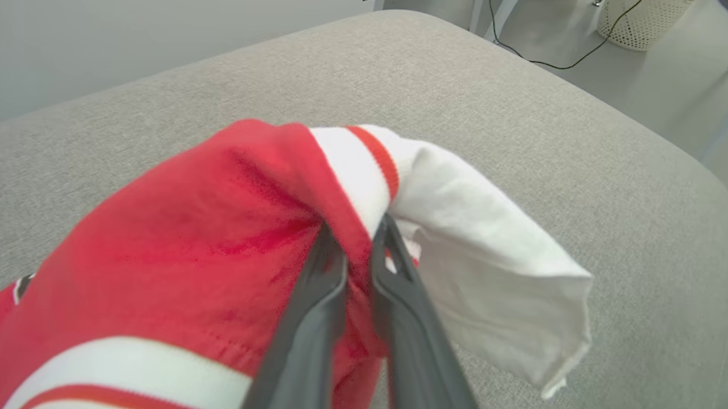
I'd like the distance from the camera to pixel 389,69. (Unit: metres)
Close to 0.392m.
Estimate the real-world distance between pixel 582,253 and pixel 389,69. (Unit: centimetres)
About 24.4cm apart.
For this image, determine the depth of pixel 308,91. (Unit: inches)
Estimated at 13.3in.
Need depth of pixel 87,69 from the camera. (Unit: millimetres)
Roughly 459mm from the viewpoint.
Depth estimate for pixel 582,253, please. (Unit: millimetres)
Somewhere near 279mm.
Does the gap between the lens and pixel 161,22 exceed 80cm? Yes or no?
No.
